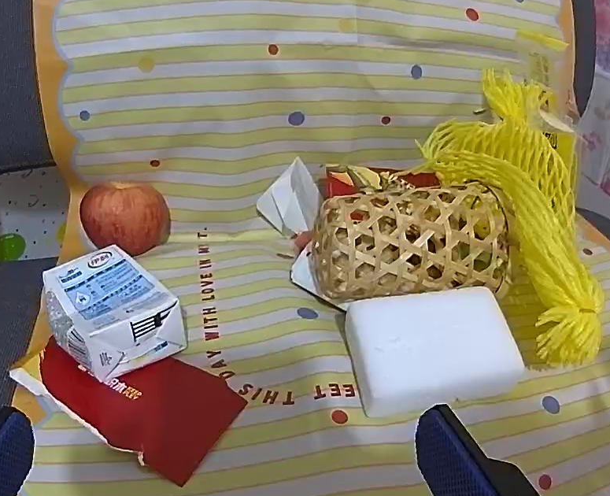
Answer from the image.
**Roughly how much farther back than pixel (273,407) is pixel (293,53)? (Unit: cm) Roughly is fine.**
14

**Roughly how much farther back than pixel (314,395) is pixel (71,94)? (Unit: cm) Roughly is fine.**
10

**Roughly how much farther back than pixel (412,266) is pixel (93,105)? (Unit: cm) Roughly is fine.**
8

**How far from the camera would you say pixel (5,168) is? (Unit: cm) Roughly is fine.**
39

